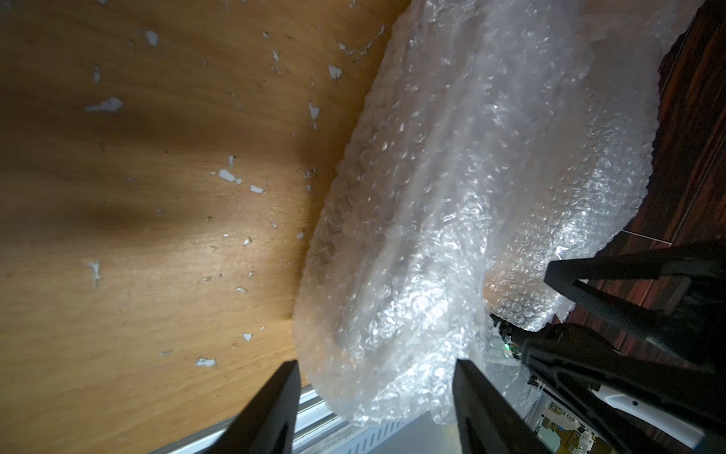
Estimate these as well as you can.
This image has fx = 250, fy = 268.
In the tool frame, what is the left/right and up/down move toward the bubble wrap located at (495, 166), in mm? Answer in a sentence. -> Correction is 65 mm to the right and 56 mm up.
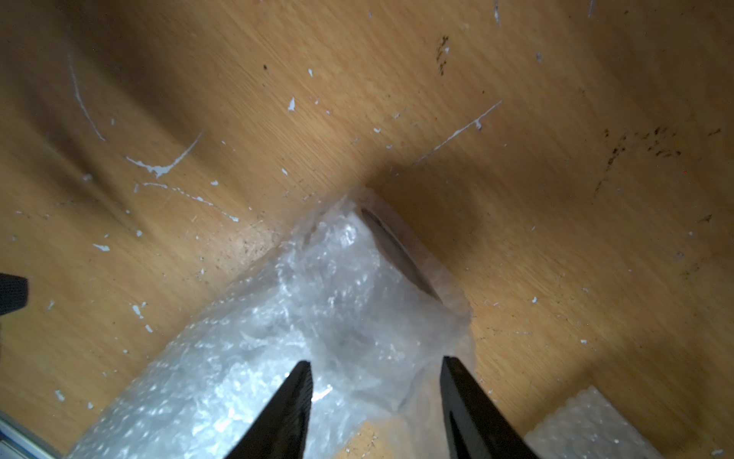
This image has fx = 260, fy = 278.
In the tool frame, what is the left/right and up/down move toward the bubble wrap located at (587, 431), in mm? Answer in a sentence. -> Correction is 129 mm to the right and 81 mm down.
